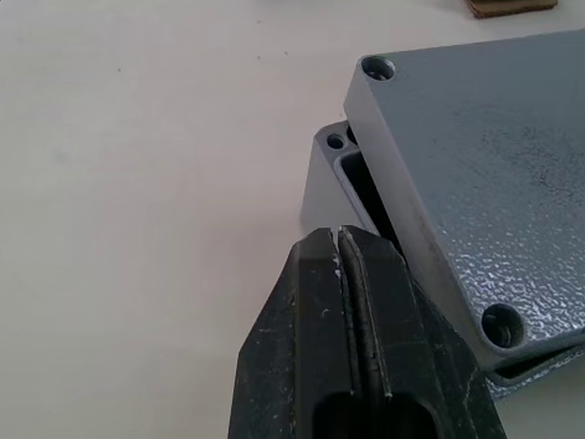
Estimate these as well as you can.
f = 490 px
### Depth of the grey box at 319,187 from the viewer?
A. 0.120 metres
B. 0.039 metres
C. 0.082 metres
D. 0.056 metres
A.

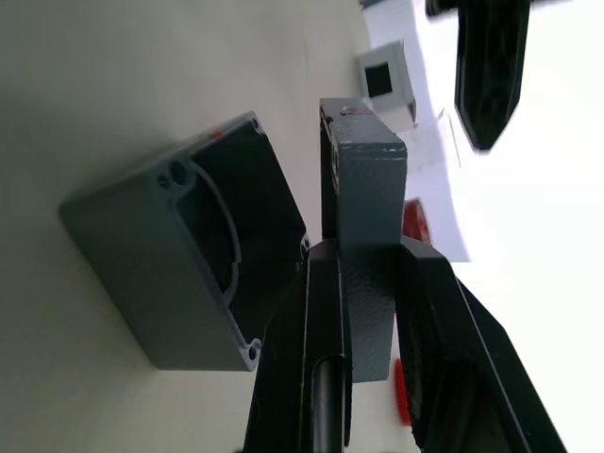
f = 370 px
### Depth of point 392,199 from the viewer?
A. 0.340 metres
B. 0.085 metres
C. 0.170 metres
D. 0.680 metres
B.

